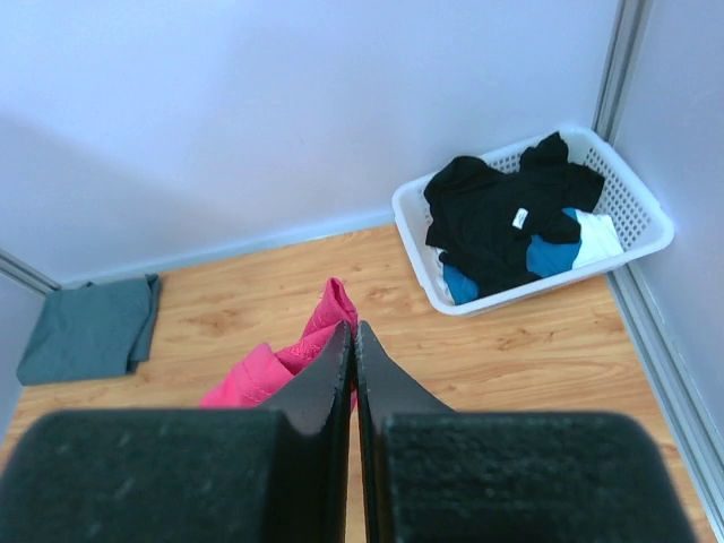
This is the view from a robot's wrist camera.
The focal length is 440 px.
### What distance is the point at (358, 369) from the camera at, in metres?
I'd estimate 0.103 metres.

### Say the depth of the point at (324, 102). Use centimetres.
65.5 centimetres, roughly.

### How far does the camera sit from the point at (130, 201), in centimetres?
The camera is 80.3 centimetres from the point at (130, 201).

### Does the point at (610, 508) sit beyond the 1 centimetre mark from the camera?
Yes.

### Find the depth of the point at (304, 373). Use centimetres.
Approximately 9.4 centimetres.

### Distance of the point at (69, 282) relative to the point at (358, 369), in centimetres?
Around 112.3 centimetres.

